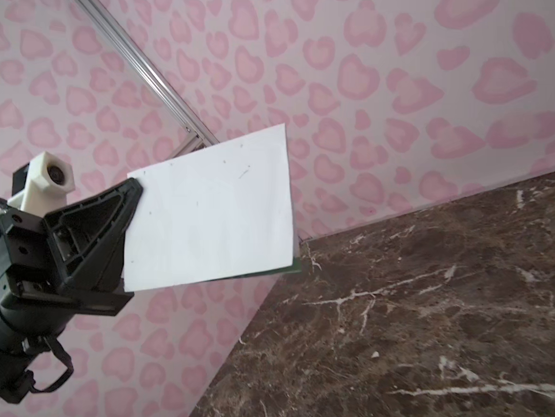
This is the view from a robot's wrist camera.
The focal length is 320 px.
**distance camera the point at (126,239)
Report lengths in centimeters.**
21.7

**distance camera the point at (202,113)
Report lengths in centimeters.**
84.2

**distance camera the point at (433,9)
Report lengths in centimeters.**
48.9

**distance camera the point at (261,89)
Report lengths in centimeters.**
70.3

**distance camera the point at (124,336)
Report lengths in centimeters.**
65.2

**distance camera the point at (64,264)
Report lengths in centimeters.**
19.8

